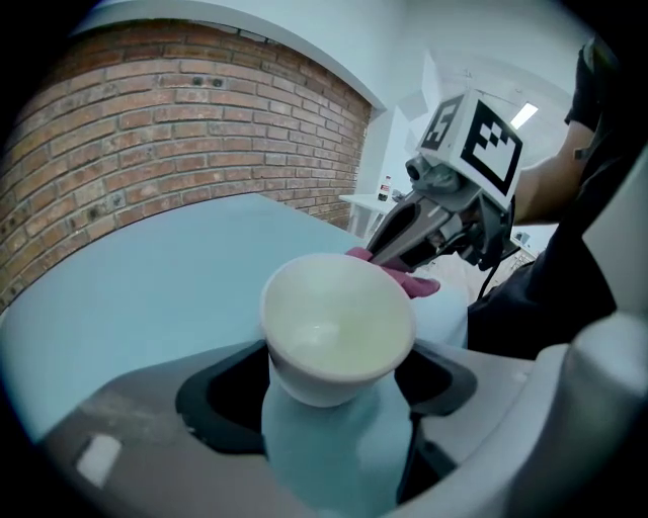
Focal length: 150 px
Is it point (431, 307) or point (397, 171) that's farther from the camera?
Answer: Point (397, 171) sits farther back.
what is distance of point (381, 162) to the camera
(in cm)
Answer: Roughly 93.4 cm from the viewpoint.
For this image, determine the depth of point (300, 233). (in cm)
Answer: I'd say 33.2 cm.
What is the distance between point (300, 233) and point (397, 171), measured point to point? (in cm)
Answer: Looks like 123.5 cm.
Does point (388, 200) fall at a range of less than 200 cm from the camera? Answer yes or no.
Answer: yes
How far from the camera would you say point (330, 185) is? (in cm)
Answer: Point (330, 185) sits about 92.6 cm away.
distance camera point (324, 148)
(in cm)
Answer: It's 73.4 cm away.
